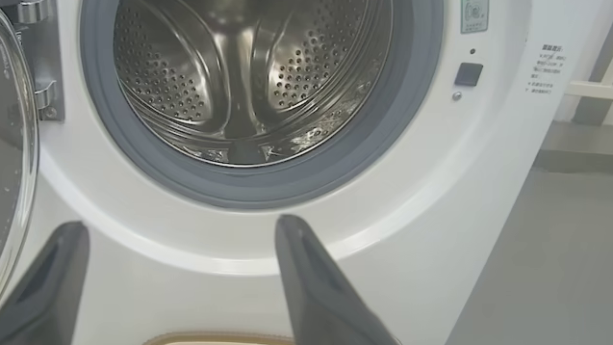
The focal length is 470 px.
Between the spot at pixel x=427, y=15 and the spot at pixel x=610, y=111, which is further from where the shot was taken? The spot at pixel x=610, y=111.
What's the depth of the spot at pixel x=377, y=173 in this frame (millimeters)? Around 537 mm.
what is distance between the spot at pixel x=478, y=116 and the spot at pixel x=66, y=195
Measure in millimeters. Around 417 mm.
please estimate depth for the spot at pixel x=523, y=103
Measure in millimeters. Around 505 mm.
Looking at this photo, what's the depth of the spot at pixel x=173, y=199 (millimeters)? Around 492 mm.
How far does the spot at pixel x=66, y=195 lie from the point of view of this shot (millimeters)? Around 442 mm.
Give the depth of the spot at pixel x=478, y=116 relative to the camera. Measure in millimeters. Around 521 mm.
